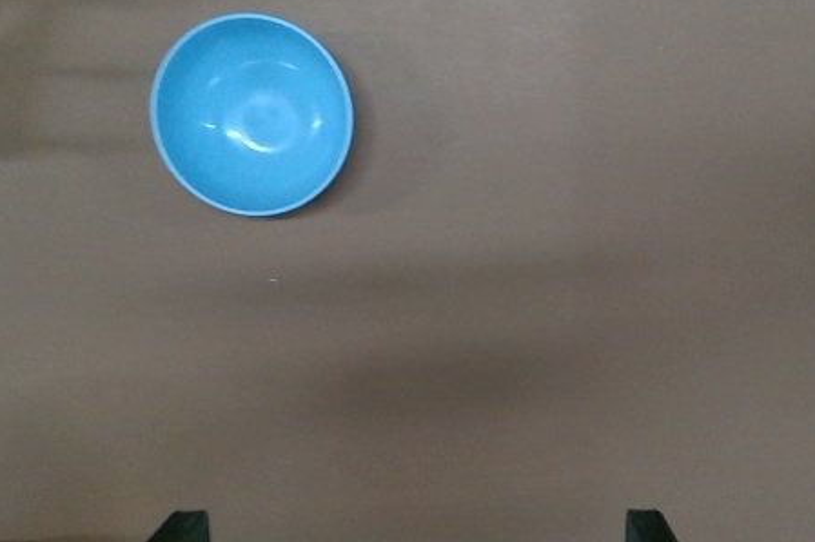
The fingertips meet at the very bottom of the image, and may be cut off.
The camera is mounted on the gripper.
[INFO] end effector aim correction toward the blue bowl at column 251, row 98: 0.147 m left, 0.149 m up
